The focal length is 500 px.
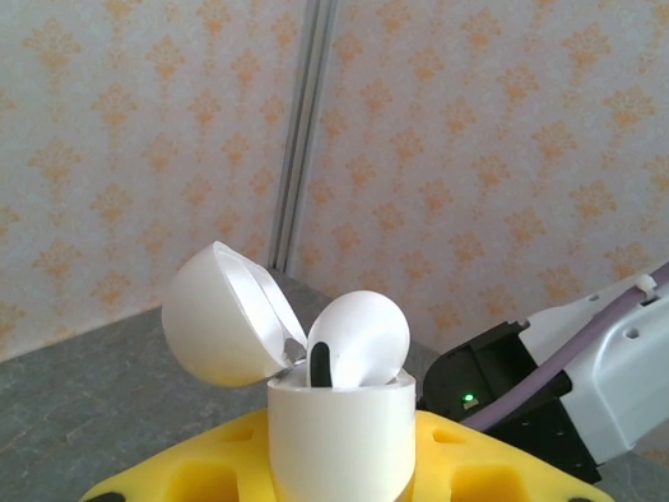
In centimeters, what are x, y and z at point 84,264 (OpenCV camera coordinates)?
(-32.5, 1.7, 65.2)

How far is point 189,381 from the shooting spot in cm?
60.3

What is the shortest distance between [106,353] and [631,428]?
0.581 m

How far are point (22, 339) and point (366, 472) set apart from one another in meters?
0.681

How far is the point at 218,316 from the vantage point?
0.213 ft

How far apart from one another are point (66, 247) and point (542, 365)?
58.9 centimetres

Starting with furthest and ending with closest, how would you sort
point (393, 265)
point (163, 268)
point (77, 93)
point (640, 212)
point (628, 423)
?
point (393, 265)
point (163, 268)
point (640, 212)
point (77, 93)
point (628, 423)

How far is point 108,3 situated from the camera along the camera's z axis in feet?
1.836

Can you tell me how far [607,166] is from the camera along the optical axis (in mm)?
643

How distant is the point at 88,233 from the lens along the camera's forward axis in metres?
0.642

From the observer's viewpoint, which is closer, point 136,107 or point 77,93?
point 77,93

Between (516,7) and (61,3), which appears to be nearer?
(61,3)

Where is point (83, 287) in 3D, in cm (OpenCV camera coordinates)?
(-33.2, 4.8, 66.1)

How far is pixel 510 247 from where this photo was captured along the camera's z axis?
73.5 centimetres

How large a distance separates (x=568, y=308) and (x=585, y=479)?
81 mm

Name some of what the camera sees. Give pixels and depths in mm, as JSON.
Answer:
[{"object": "upright white charging case", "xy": [342, 459], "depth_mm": 61}]

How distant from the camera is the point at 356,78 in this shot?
82.1 centimetres

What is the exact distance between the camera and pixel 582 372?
0.216 m
